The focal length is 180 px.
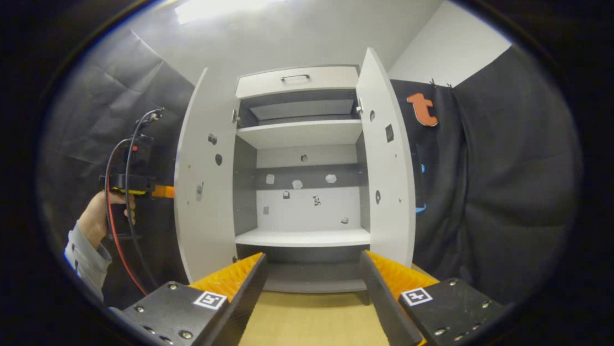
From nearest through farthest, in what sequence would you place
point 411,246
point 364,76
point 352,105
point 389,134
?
1. point 411,246
2. point 389,134
3. point 364,76
4. point 352,105

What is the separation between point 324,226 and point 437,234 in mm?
690

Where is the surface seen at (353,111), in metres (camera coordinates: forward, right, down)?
(0.766, 0.214, -0.332)

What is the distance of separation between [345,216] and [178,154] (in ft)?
2.416

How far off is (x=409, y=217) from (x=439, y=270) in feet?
3.369

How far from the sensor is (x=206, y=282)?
82mm

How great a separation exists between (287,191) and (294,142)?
0.268 m

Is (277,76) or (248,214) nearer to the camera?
(277,76)

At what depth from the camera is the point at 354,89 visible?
1.955 ft

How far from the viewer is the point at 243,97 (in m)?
0.599

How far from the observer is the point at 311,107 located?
2.438 feet

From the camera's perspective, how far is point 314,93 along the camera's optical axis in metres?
0.628

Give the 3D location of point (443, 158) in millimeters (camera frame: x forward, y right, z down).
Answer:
(796, 790, -107)

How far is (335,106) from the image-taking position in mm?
736

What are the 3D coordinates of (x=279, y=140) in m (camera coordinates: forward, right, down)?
(0.761, -0.120, -0.163)

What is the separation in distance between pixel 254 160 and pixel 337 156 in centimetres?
40.9

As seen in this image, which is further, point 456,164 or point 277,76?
point 456,164

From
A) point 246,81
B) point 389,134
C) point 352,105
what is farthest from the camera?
point 352,105

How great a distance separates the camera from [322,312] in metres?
0.439

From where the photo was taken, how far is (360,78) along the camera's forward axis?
51.4 centimetres

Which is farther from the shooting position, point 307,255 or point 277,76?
point 307,255

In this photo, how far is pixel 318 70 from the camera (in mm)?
609

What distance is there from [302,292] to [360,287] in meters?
0.213
